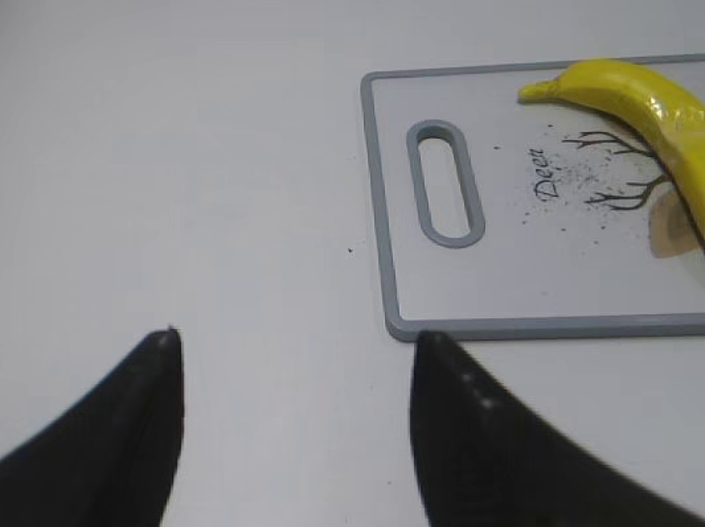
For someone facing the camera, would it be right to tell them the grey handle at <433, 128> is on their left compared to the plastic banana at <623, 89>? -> No.
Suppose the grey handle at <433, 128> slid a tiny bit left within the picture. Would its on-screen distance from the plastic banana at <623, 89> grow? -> Yes.
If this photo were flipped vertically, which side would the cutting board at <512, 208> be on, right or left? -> Right.
